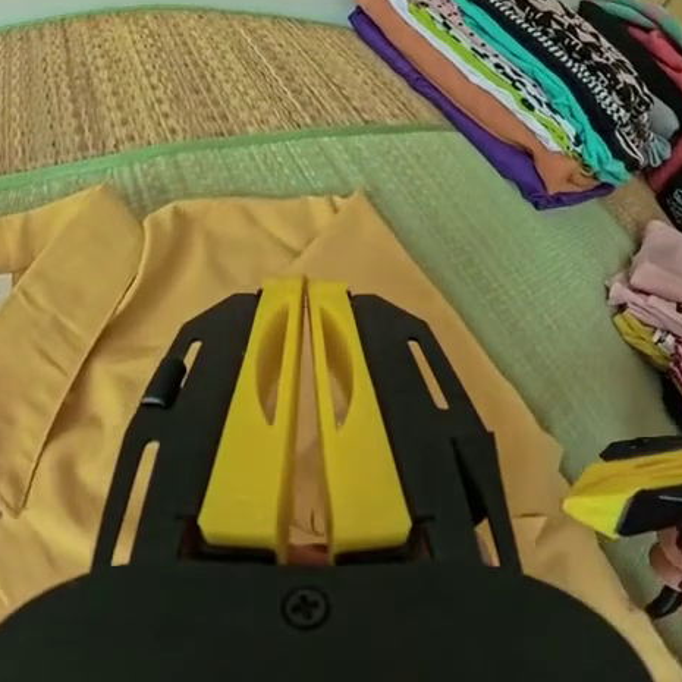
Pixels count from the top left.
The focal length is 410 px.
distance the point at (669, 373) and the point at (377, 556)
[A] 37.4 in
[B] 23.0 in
B
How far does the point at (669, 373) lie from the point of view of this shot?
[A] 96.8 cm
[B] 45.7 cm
B
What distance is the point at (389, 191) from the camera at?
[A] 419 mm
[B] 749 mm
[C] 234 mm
A
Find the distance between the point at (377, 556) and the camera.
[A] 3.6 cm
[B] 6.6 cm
B
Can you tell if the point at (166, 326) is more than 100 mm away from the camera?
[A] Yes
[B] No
A
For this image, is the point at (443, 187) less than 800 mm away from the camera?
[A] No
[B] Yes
B
